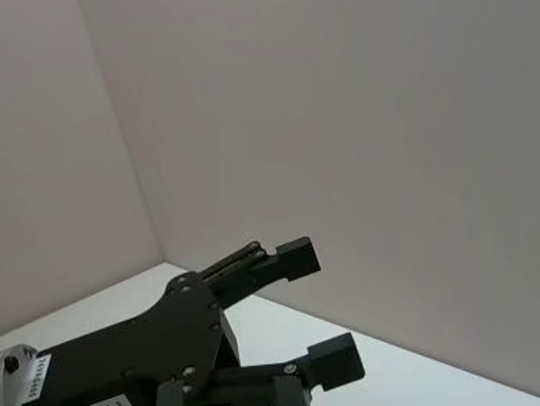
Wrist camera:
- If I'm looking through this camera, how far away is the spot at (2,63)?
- Its depth is about 790 mm.
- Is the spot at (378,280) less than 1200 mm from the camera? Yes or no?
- yes
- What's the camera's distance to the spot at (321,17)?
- The camera is 450 mm from the spot at (321,17).
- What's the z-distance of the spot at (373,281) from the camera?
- It's roughly 514 mm from the lens.
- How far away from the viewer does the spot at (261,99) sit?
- Maybe 554 mm.
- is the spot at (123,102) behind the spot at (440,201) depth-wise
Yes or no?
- yes
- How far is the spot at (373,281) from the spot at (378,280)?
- It's about 8 mm.
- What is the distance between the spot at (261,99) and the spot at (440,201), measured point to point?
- Estimated: 211 mm.
